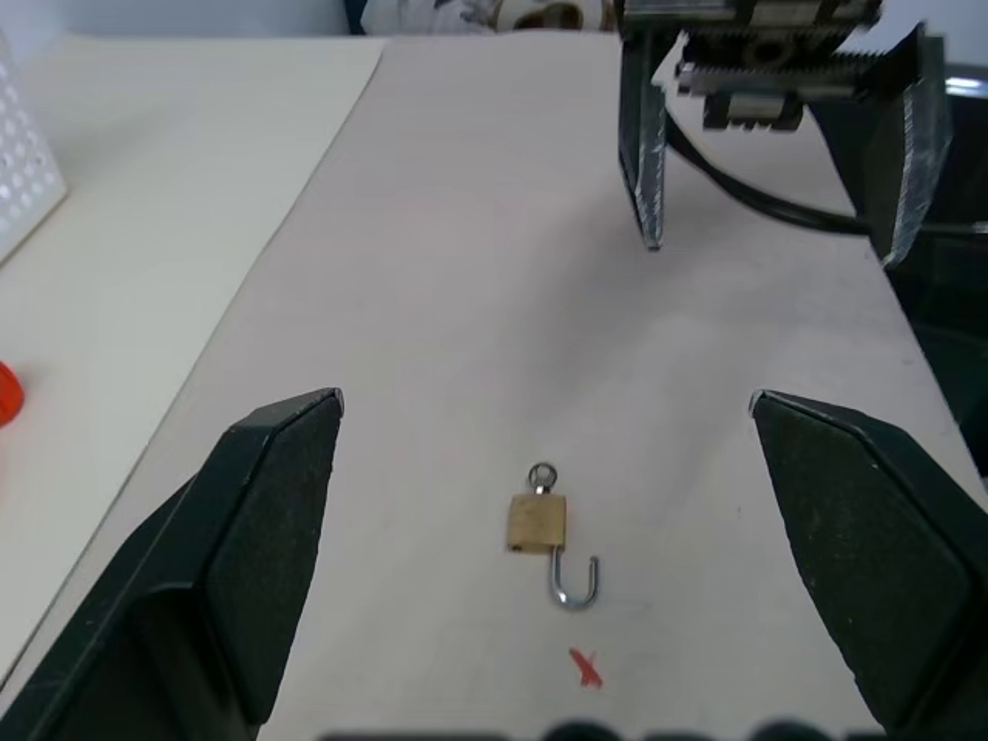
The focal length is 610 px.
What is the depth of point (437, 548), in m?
0.23
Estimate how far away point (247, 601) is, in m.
0.07
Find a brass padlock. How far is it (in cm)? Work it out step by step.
Location: (536, 516)
Opposite edges: (510, 508), (565, 508)
Apparent size = 565 - 510 = 55 px
True size ≈ 2.2 cm
Distance = focal length × true size / apparent size = 610 × 2.2 / 55 = 24.4 cm
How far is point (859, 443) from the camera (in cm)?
7.5
